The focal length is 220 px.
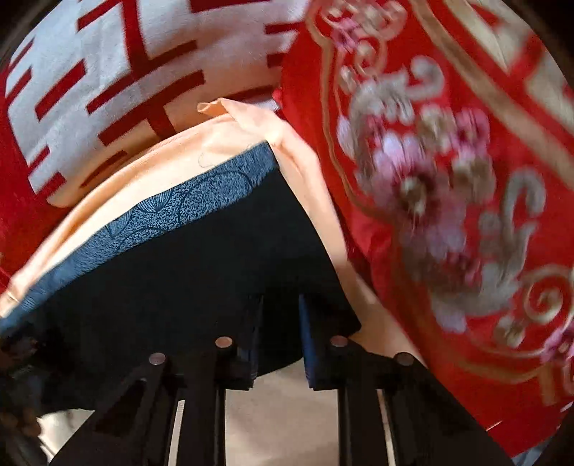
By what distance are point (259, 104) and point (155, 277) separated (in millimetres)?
221

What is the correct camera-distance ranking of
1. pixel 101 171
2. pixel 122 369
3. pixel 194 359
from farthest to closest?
1. pixel 101 171
2. pixel 122 369
3. pixel 194 359

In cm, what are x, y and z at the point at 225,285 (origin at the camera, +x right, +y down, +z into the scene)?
(-3.8, 2.7, 14.1)

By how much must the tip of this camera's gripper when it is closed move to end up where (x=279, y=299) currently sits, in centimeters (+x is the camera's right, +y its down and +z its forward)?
(-0.3, -0.2, 0.6)

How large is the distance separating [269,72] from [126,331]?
0.29 meters

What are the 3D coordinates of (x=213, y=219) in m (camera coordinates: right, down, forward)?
(-0.051, -0.018, 0.156)

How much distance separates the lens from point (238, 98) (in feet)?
0.68

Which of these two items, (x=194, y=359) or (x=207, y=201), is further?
(x=207, y=201)

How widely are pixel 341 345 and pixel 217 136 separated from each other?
8.50 inches

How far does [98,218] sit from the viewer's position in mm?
191

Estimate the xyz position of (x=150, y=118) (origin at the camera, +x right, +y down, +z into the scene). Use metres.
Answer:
(-0.140, -0.133, 0.175)

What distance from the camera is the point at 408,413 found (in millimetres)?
41

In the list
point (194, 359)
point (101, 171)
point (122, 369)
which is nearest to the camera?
point (194, 359)

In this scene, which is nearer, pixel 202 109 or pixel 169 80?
pixel 169 80

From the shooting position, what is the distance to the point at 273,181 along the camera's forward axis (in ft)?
0.53

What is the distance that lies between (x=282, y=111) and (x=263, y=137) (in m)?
0.04

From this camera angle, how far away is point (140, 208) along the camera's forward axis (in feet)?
0.51

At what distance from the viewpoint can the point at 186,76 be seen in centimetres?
15.3

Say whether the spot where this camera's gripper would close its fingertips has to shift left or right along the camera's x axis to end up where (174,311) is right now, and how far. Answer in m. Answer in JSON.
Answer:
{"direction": "left", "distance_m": 0.078}

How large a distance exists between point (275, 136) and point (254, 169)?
0.198ft

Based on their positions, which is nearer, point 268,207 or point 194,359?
point 194,359

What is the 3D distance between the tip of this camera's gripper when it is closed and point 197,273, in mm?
64

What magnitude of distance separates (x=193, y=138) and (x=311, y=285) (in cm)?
19.1

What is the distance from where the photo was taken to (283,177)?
0.539 ft

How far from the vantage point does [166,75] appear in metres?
0.14

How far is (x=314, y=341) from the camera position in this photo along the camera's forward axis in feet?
0.24

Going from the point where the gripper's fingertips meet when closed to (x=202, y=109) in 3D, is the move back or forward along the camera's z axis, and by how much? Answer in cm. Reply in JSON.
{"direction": "forward", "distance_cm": 6.9}
